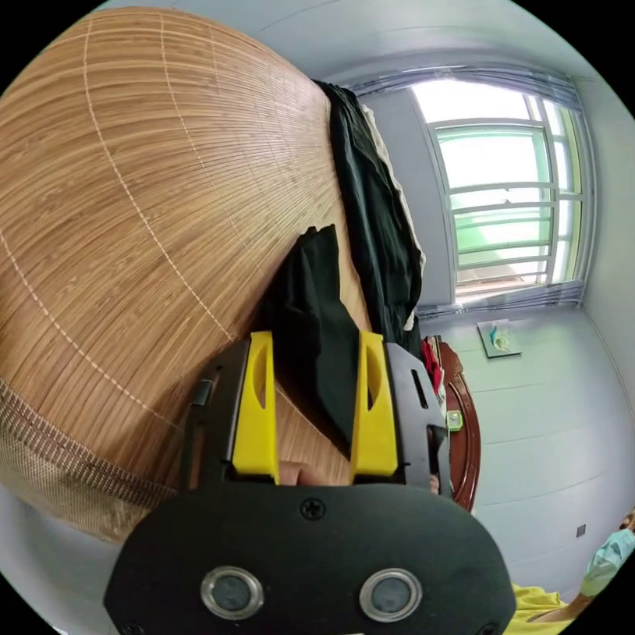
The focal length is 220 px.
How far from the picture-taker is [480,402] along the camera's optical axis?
6.902 feet

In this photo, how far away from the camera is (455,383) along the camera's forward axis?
249.1 centimetres

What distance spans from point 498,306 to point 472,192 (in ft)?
5.59

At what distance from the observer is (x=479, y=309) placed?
2827 millimetres

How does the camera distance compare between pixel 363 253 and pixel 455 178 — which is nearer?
pixel 363 253

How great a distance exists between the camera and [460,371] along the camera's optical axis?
8.440ft

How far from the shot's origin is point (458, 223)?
95.11 inches

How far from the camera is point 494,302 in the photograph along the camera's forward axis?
2700 millimetres

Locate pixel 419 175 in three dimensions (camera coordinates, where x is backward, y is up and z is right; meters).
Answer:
(-2.079, 1.637, 1.155)

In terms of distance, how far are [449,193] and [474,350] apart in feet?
6.86

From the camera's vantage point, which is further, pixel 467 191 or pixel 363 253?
pixel 467 191

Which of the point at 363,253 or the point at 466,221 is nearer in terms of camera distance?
the point at 363,253

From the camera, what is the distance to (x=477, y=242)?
2473 mm

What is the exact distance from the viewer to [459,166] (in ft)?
6.49

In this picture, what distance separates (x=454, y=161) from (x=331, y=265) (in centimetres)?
287.3

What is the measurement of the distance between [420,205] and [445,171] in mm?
526

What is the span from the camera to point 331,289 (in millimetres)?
387

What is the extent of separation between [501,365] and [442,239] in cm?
181.6

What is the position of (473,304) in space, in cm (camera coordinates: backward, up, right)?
(-285.2, 23.9, 236.2)

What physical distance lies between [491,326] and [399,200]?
282.0 cm

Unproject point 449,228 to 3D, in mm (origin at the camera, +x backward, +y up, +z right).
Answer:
(-2378, 1137, 1655)
